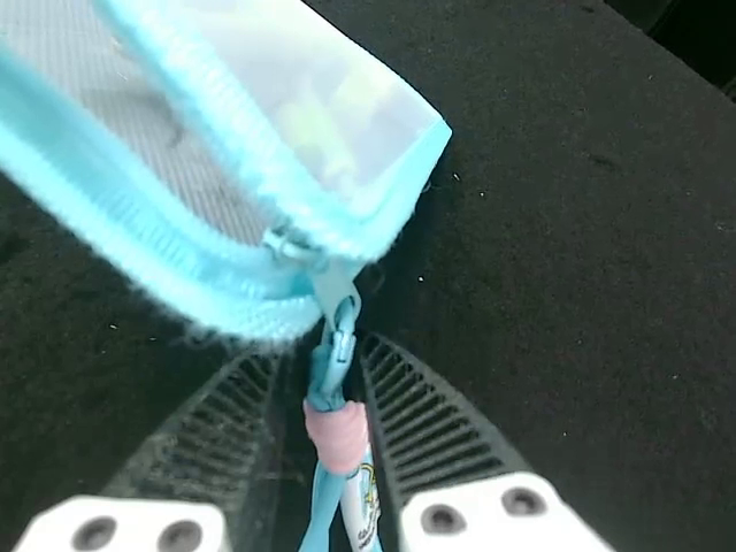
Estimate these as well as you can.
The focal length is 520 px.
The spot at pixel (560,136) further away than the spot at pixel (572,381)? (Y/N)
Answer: Y
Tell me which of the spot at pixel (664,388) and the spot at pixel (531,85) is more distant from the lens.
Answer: the spot at pixel (531,85)
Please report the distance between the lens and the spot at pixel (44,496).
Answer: approximately 161 millimetres
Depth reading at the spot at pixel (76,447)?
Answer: approximately 169 millimetres
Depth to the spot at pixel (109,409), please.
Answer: approximately 176 millimetres
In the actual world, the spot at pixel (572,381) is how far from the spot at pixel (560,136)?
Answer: approximately 135 millimetres
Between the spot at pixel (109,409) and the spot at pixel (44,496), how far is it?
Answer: approximately 30 millimetres
